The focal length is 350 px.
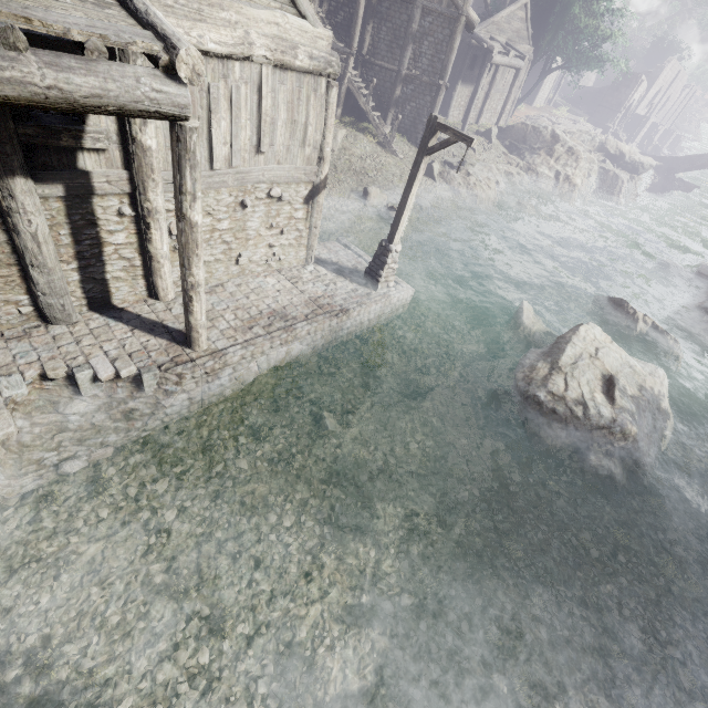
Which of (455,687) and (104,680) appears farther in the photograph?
(455,687)

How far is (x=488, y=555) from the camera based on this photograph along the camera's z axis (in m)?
7.51

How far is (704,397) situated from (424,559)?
14397 millimetres

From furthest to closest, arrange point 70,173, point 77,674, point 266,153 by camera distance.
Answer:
1. point 266,153
2. point 70,173
3. point 77,674

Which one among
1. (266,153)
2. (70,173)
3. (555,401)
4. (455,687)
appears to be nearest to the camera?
(455,687)

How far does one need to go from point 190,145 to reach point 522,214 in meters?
23.2

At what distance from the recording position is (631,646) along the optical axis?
22.3 feet

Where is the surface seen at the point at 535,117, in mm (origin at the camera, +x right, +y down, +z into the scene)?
(19791, -25687, 38500)

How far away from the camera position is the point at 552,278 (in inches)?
720

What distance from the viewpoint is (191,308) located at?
725 centimetres

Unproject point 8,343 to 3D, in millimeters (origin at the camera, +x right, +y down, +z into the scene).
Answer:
(-6756, -205, 6918)

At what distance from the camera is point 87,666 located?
507 cm

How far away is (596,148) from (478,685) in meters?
45.2

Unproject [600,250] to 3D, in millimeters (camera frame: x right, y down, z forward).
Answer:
(16166, -6793, 23250)

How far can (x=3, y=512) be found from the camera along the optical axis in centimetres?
604

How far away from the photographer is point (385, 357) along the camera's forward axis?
11094 millimetres

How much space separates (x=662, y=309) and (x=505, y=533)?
18.5 m

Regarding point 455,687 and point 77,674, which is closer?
point 77,674

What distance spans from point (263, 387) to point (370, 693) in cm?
629

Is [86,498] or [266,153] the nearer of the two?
[86,498]

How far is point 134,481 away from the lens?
22.7ft

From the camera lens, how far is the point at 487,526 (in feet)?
26.2

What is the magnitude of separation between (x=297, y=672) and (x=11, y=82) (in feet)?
28.0
